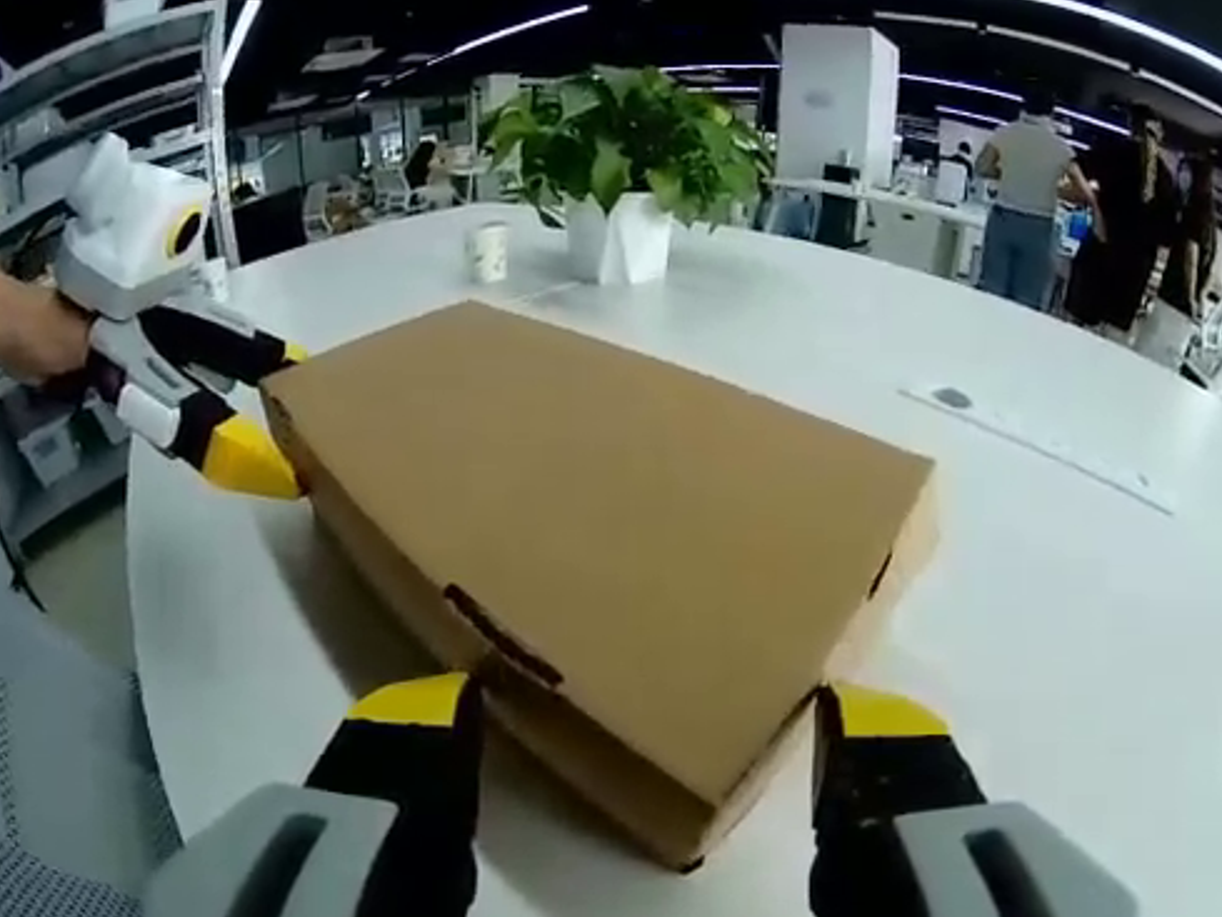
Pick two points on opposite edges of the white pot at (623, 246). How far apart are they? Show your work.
Physical size ≈ 13.6 cm
Edge pixels: (568, 238), (668, 238)
Size in the image = 668 - 568 = 100 px
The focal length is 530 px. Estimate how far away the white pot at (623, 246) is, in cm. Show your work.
Depth = focal length * physical size / size in the image = 530 * 13.6 / 100 = 72.1 cm
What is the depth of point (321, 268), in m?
0.92
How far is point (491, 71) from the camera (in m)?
5.38
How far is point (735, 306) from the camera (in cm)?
62.3
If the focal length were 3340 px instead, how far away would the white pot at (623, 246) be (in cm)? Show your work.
Depth = focal length * physical size / size in the image = 3340 * 13.6 / 100 = 454.2 cm
